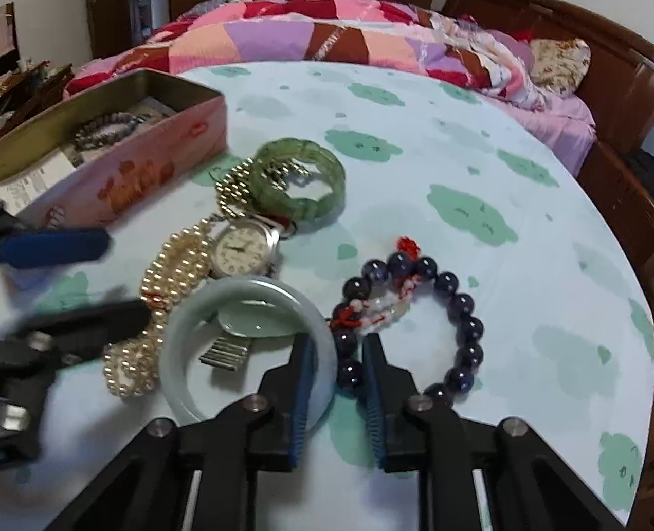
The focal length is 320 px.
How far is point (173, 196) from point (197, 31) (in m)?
0.844

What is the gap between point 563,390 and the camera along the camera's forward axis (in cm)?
11.8

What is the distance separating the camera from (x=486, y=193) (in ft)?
0.715

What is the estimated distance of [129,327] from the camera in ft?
0.323

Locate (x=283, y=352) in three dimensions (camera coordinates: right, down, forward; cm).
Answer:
(-1.9, 3.7, 13.1)

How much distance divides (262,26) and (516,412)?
0.968m

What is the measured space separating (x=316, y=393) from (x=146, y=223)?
14.4 centimetres

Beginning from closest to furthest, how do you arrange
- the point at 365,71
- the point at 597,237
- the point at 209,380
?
the point at 209,380 → the point at 597,237 → the point at 365,71

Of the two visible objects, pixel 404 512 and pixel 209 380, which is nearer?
pixel 404 512

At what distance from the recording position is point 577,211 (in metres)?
0.218

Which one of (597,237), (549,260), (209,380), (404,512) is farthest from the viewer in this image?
(597,237)

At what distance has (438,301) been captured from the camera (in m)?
0.155

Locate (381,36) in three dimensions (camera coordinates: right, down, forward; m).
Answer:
(0.169, -0.717, 0.787)

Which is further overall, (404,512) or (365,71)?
(365,71)

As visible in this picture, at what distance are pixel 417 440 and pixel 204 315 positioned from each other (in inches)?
3.97

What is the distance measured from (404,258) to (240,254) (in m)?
0.081

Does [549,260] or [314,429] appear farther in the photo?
[549,260]

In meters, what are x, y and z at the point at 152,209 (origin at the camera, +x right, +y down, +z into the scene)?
(-0.113, -0.036, 0.180)

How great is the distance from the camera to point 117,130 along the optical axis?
0.762ft

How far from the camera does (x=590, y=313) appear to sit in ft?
0.488

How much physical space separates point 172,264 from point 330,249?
86 mm

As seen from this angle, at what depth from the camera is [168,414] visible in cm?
10.6

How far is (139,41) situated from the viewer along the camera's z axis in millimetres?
2658
